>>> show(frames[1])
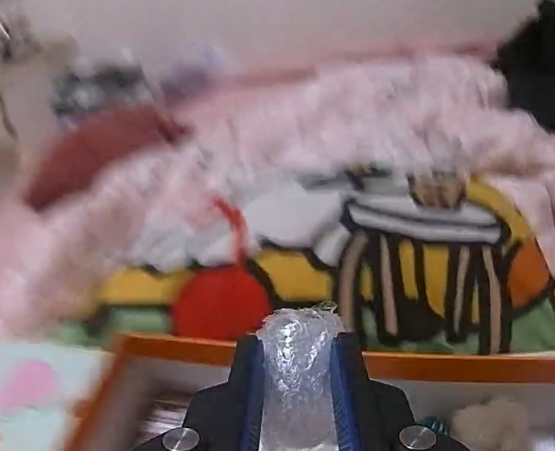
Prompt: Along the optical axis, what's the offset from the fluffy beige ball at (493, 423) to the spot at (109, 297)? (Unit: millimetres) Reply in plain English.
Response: 150 mm more distance.

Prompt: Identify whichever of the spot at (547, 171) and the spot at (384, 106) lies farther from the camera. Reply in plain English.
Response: My answer is the spot at (384, 106).

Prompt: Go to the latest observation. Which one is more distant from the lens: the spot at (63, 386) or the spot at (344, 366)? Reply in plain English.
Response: The spot at (63, 386).

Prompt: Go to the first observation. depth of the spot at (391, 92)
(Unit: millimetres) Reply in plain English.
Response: Maybe 816 mm.

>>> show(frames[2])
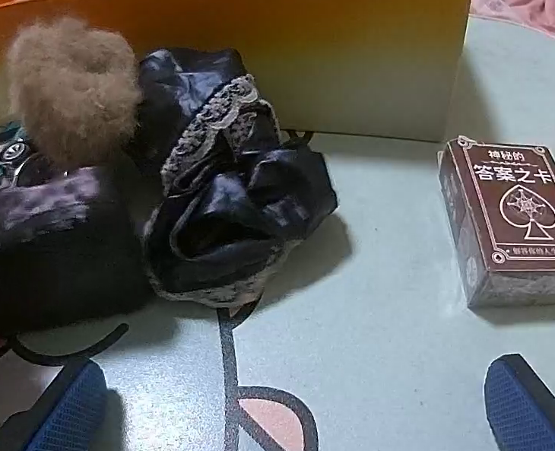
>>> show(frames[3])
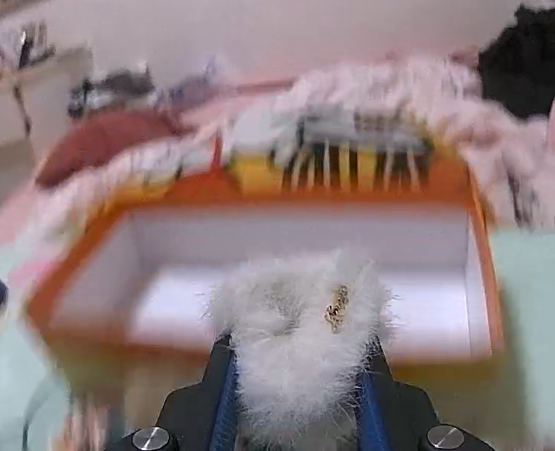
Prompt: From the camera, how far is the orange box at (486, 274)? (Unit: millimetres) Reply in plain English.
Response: The orange box at (486, 274) sits about 198 mm away.

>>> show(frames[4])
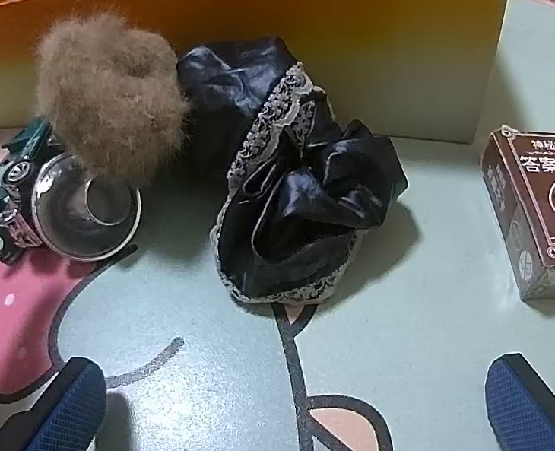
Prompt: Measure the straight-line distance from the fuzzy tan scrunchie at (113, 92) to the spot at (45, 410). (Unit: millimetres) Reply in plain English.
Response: ~85 mm

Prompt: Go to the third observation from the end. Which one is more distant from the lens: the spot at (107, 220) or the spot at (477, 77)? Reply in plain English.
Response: I think the spot at (477, 77).

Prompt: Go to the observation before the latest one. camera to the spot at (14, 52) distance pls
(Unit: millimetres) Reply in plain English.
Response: It's about 1463 mm away.

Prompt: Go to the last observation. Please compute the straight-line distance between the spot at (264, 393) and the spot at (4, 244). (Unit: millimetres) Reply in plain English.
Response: Roughly 105 mm.

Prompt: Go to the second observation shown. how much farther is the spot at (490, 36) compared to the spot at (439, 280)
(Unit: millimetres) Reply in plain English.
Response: The spot at (490, 36) sits 131 mm further back.

